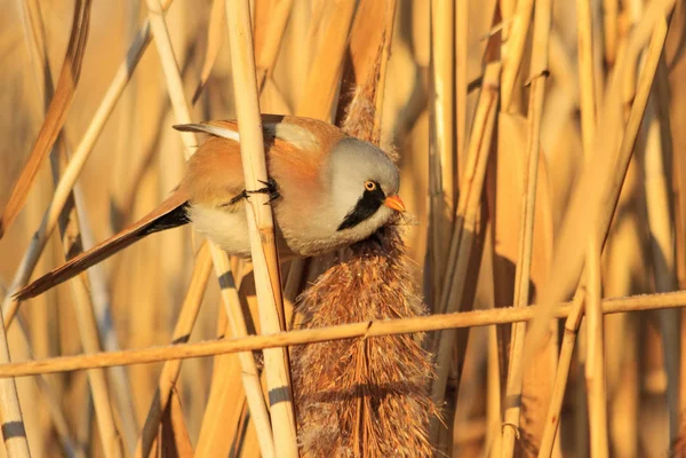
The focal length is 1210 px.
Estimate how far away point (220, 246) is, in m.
0.397
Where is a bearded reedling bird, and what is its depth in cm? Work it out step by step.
Location: (296, 187)
Edges: (15, 297), (392, 166)
Apparent size = √((392 - 15)² + (297 - 166)²) = 399 px
Actual size ≈ 13.0 cm
Depth = focal length · actual size / apparent size = 1210 · 13.0 / 399 = 39.4 cm
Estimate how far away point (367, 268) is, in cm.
37.0
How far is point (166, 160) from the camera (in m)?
0.510
